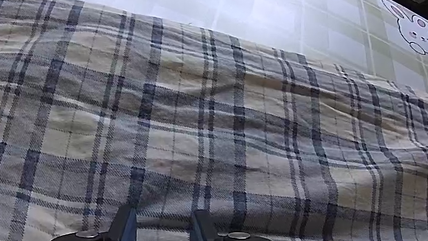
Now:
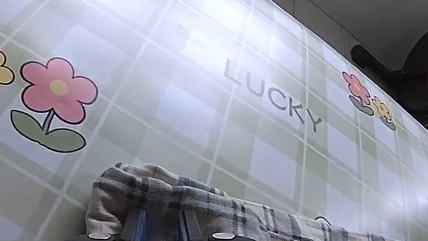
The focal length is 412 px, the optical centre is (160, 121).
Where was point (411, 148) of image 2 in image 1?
out of view
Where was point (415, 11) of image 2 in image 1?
out of view
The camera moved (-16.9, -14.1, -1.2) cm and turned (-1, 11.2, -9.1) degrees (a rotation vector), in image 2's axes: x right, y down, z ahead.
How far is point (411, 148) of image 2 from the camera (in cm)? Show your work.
In image 1: out of view, so can't triangulate
Depth by eye ≈ 38.2 cm
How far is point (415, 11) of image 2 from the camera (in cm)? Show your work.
In image 1: out of view, so can't triangulate
Depth by eye ≈ 160.5 cm
